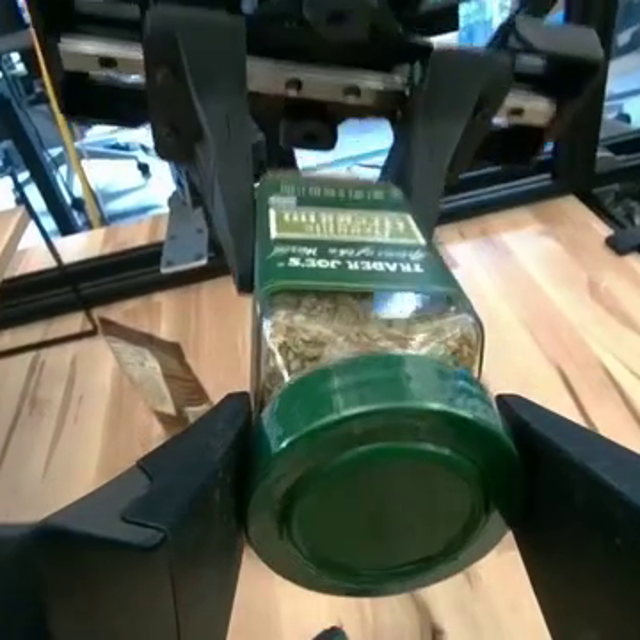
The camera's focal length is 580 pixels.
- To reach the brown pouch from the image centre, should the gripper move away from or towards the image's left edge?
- Towards.
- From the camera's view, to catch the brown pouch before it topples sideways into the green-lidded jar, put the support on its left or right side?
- Right.
